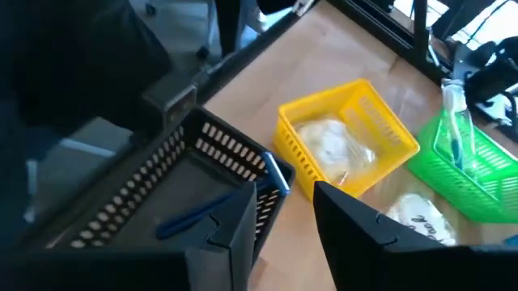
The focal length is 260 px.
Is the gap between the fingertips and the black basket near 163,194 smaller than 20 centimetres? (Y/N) Y
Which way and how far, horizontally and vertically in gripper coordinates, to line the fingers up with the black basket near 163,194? 10.3 centimetres to the left; 7.0 centimetres down
